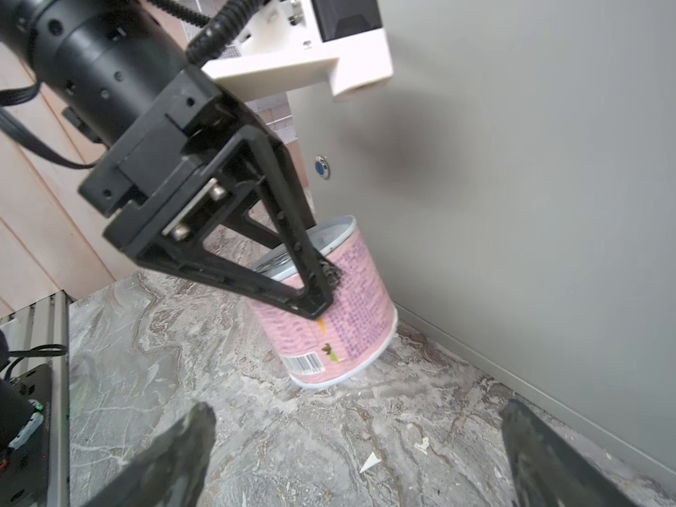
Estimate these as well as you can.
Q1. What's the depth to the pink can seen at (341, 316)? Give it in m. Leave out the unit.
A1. 0.153

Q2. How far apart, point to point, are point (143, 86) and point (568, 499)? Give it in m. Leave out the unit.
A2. 0.185

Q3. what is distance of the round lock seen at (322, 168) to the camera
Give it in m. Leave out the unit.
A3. 0.360

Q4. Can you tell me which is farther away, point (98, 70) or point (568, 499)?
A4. point (98, 70)

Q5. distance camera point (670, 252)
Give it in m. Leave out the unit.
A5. 0.148

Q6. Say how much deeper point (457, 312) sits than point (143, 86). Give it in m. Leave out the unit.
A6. 0.171

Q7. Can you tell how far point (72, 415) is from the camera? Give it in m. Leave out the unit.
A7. 0.378

